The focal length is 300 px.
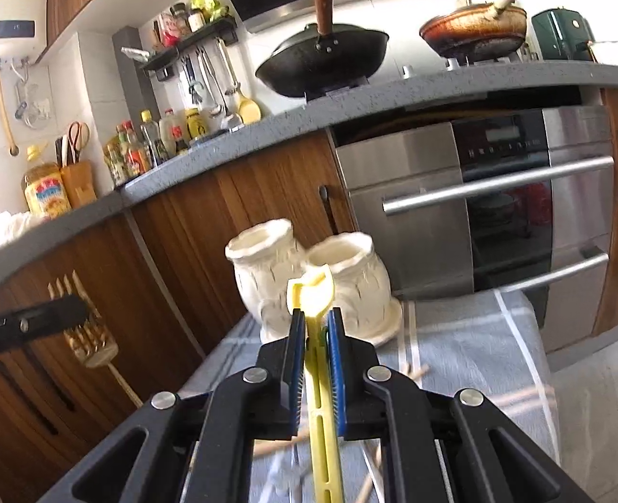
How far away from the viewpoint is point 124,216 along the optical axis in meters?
0.571

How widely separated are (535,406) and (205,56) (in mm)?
1241

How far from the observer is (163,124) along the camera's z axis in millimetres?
917

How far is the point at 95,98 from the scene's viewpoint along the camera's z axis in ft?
2.525

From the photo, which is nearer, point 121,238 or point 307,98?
point 121,238

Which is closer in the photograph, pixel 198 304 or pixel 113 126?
pixel 198 304

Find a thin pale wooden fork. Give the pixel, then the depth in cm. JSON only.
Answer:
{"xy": [86, 333], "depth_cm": 12.0}

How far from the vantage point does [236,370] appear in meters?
0.365

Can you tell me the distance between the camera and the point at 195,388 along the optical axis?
348 millimetres

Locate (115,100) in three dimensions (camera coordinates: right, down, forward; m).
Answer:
(-0.777, -0.596, 0.870)

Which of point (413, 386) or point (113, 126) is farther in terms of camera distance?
point (113, 126)

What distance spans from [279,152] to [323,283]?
39.0 centimetres

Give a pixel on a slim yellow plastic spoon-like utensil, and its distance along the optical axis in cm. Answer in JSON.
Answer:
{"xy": [325, 417], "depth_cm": 9.4}

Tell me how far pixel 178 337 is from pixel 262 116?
2.592ft

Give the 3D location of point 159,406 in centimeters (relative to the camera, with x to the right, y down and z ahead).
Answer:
(-4.0, 4.1, 6.2)

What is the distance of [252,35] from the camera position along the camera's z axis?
0.853m

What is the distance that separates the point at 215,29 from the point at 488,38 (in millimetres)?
884

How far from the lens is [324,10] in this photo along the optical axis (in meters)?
0.374

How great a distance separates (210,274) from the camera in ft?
2.001
